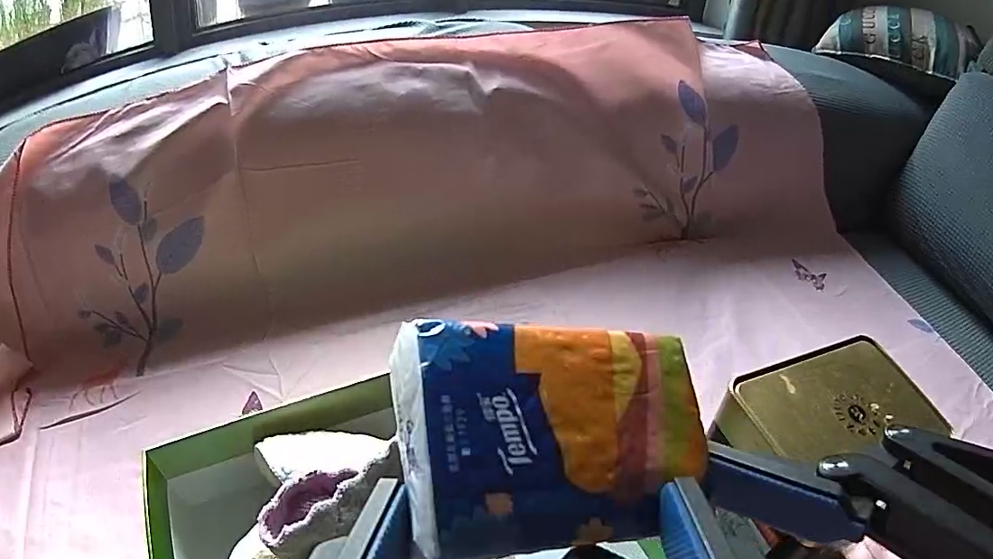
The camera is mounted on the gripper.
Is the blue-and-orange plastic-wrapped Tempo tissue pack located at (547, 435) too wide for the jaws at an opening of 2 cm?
yes
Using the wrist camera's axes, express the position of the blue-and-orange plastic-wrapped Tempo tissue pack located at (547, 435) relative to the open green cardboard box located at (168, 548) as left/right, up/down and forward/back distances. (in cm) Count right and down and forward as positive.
22.1, -9.8, -14.1
